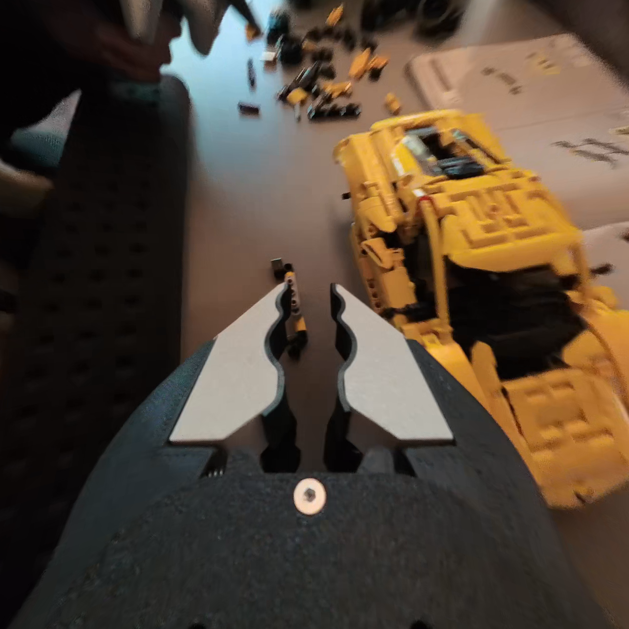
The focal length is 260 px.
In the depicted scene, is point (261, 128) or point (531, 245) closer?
point (531, 245)

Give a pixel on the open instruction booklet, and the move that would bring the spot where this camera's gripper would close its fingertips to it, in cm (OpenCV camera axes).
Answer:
(510, 85), offset (20.6, -22.5, 12.4)

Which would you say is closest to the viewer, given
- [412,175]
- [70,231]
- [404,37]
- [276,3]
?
[412,175]

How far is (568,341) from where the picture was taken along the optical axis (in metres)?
0.140

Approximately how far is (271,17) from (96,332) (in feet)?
1.378

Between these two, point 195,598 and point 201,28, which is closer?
point 195,598

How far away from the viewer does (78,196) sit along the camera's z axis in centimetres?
21.0

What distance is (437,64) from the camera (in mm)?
291

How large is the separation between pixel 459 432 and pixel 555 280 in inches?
5.64

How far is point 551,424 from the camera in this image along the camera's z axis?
0.418ft

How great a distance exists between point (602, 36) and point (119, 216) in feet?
1.747

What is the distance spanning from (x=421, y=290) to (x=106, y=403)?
19.7 cm

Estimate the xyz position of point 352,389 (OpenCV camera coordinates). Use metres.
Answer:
(0.011, 0.021, 0.076)

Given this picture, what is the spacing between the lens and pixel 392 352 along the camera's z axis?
0.292 feet

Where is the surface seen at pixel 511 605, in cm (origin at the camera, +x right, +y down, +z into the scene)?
(2.8, 4.2, 3.8)

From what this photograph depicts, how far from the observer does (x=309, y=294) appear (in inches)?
7.91

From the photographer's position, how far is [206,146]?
0.266 meters

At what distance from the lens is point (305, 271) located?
0.209 meters
